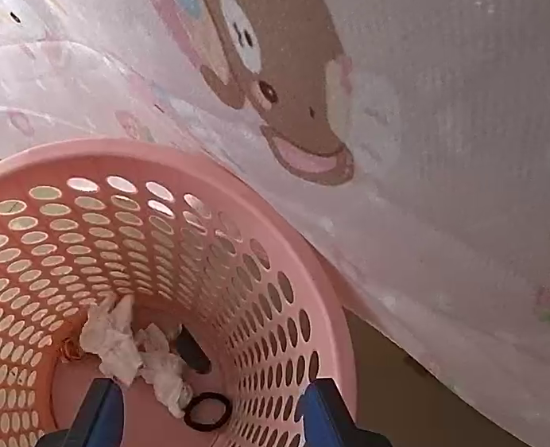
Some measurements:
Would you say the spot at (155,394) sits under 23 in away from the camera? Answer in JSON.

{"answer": true}

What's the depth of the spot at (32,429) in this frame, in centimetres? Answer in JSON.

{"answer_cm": 32.9}

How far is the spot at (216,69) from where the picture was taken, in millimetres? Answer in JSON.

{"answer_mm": 114}

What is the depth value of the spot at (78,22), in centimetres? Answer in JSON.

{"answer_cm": 15.6}

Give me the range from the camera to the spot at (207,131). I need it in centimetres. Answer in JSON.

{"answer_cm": 16.1}

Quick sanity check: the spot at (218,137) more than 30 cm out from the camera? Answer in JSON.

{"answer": false}

